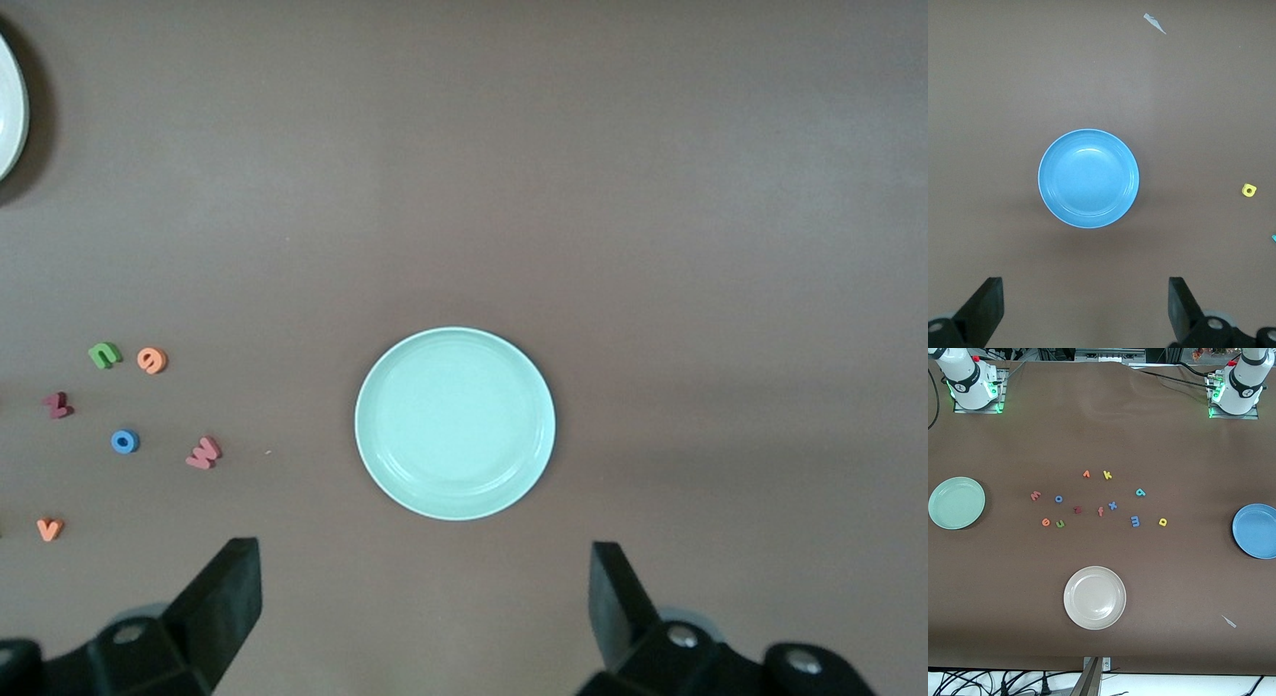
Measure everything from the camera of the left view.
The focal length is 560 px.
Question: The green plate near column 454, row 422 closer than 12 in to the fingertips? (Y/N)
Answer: N.

